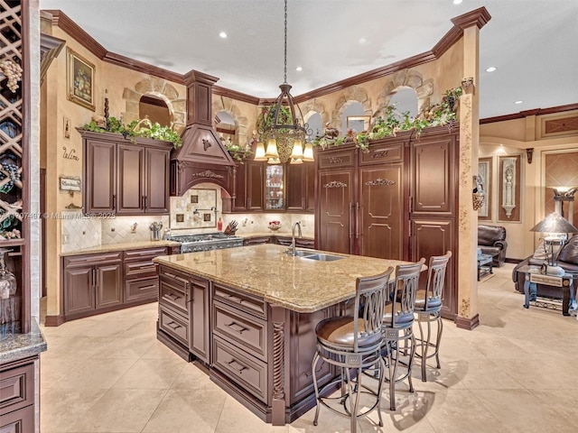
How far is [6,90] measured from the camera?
5.07ft

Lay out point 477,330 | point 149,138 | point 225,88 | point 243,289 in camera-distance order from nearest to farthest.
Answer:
point 243,289 < point 477,330 < point 149,138 < point 225,88

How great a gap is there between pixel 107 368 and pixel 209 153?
142 inches

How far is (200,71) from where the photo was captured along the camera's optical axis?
18.2 feet

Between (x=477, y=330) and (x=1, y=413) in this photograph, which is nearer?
(x=1, y=413)

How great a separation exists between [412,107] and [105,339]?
735cm

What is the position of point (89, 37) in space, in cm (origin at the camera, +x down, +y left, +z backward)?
(-246, 274, -440)

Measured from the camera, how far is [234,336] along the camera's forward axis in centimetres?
262

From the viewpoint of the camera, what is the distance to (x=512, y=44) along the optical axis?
4609 millimetres

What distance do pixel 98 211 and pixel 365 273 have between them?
12.8 feet

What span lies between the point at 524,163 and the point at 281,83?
6.76m

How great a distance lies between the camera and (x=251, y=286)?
2.35m

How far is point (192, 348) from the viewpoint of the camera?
311cm

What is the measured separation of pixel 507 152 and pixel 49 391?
1019cm

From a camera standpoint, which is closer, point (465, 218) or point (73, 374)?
point (73, 374)

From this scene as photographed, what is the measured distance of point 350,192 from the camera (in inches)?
211

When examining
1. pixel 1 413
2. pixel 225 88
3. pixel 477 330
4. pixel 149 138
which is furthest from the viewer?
pixel 225 88

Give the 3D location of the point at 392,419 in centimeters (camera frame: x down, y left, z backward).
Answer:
(149, -76, -236)

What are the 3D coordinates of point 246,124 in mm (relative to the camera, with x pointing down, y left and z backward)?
(-1985, 920, -6867)

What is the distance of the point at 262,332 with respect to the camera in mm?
2365

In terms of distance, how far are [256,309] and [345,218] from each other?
3335 mm

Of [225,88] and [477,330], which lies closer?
[477,330]

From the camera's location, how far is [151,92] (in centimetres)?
550
